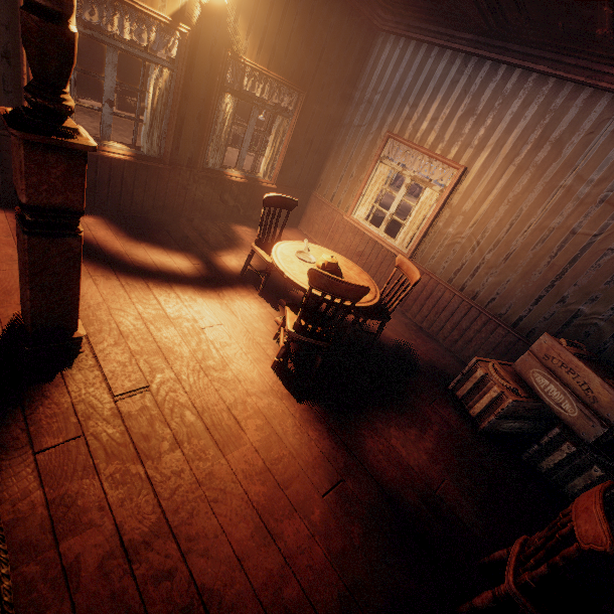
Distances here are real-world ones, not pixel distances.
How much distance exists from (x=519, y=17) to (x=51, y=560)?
238 inches

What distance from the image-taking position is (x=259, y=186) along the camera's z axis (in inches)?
231

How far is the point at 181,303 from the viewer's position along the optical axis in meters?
3.61

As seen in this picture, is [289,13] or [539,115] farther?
[289,13]

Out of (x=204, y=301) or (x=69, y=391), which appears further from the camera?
(x=204, y=301)

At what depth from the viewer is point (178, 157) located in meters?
4.69

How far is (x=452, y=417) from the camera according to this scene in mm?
3843

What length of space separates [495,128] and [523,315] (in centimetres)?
267

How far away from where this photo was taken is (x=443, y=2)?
3.94 m

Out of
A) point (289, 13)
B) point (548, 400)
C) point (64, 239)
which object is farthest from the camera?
point (289, 13)

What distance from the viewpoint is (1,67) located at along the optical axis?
311cm

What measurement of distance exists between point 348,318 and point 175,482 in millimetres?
3207

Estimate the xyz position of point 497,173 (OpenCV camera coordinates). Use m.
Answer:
(2.72, -1.90, 4.52)

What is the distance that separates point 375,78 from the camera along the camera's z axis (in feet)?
18.3

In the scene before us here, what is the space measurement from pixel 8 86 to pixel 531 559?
5856 mm

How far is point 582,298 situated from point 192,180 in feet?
18.7

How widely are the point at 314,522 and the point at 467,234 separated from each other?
4.43 meters

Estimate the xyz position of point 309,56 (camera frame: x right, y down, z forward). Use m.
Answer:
(0.04, -3.92, 4.97)

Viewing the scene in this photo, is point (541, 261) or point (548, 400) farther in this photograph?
point (541, 261)

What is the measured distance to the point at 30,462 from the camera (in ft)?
6.35

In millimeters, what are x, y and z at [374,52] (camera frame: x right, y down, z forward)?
(1185, -4438, 5519)

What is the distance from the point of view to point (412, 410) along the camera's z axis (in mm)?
3689

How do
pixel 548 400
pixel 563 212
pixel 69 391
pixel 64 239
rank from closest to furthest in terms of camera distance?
1. pixel 64 239
2. pixel 69 391
3. pixel 548 400
4. pixel 563 212
